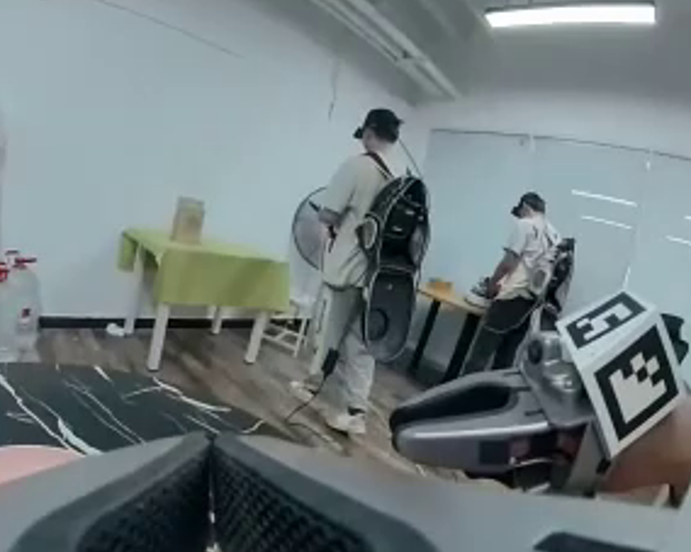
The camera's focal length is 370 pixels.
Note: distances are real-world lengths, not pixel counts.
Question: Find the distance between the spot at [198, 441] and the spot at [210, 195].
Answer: 8.5 ft

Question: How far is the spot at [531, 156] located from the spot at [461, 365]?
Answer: 6.9 ft

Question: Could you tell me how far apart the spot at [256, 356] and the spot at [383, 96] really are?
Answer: 9.4 ft

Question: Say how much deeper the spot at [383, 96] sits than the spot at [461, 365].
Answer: 2.0 ft

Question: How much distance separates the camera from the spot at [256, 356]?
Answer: 8.4 ft

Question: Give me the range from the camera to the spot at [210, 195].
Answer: 8.0 ft

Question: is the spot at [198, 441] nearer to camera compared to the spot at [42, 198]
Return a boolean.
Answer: true

